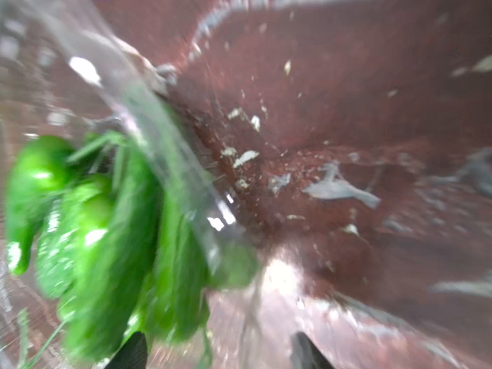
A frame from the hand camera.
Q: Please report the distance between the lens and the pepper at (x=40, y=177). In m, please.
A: 0.106 meters.
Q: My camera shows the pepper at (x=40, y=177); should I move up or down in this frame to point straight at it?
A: Up.
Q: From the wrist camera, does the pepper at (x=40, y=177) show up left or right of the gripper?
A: Left.
